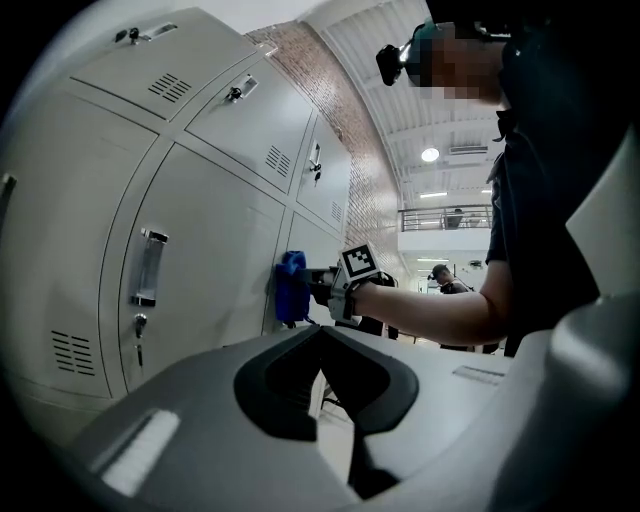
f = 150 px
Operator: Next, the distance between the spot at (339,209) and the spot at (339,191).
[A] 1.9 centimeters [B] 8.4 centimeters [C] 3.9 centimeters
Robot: [B]
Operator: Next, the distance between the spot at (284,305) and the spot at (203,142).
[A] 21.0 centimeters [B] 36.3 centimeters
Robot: [B]
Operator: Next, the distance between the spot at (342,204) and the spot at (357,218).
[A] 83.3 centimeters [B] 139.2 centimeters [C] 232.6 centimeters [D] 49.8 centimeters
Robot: [B]
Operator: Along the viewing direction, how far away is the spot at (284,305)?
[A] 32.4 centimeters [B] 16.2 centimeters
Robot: [A]
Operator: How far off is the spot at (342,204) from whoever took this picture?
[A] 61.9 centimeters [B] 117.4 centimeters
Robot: [A]
